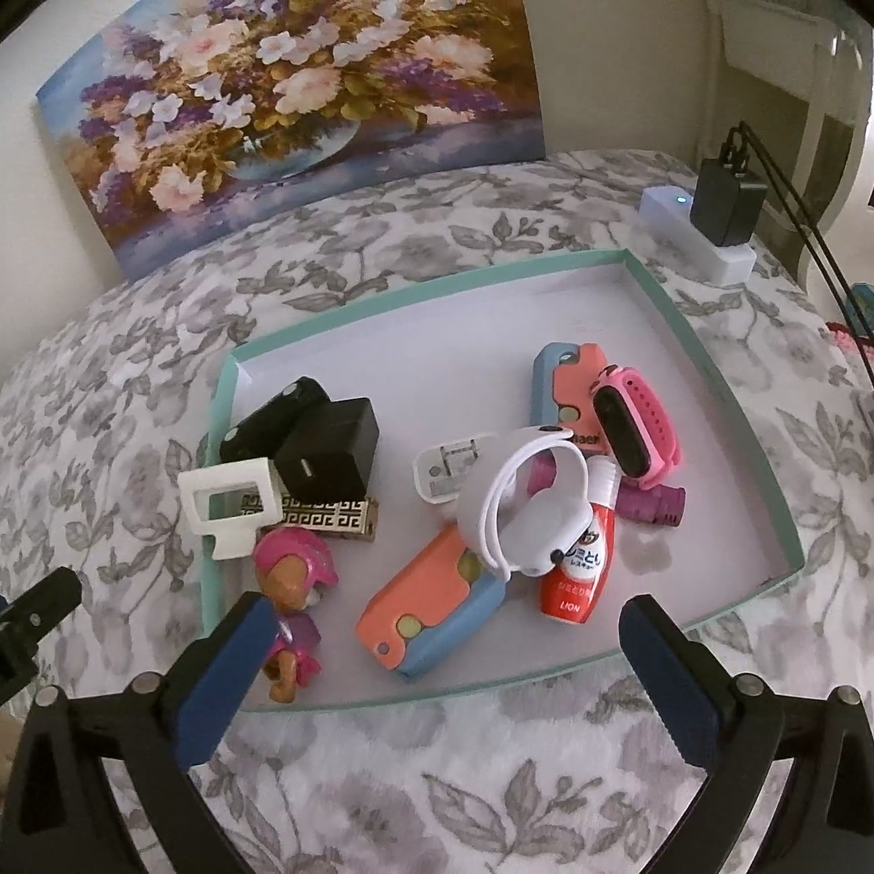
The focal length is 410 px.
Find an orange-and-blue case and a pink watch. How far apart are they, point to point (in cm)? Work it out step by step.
Orange-and-blue case: at (429, 616), depth: about 16.9 cm
Pink watch: at (634, 430), depth: about 17.0 cm
Difference across the image: about 12.1 cm
Depth difference = 17.0 - 16.9 = 0.1 cm
Distance = sqrt(difference across the image^2 + depth difference^2) = sqrt(12.1^2 + 0.1^2) = 12.1 cm
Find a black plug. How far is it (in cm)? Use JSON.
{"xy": [714, 222], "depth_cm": 22.1}
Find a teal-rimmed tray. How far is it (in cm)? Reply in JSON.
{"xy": [745, 430], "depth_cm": 17.4}
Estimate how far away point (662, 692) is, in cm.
7.6
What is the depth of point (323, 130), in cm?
32.4
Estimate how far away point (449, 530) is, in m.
0.184
